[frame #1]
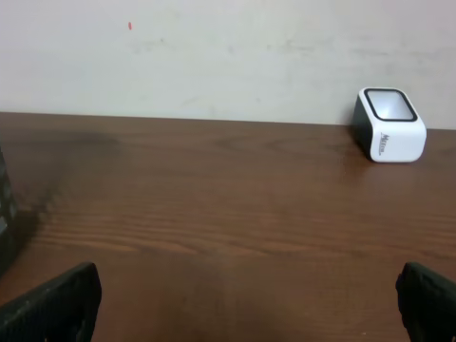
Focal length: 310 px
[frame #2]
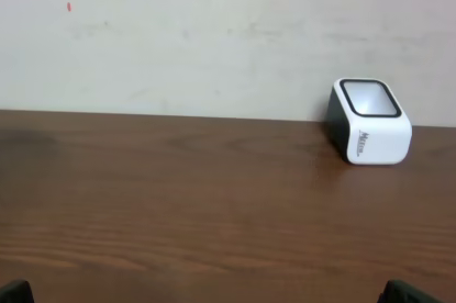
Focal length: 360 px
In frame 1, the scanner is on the right.
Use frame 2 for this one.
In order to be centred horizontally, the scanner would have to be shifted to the left.
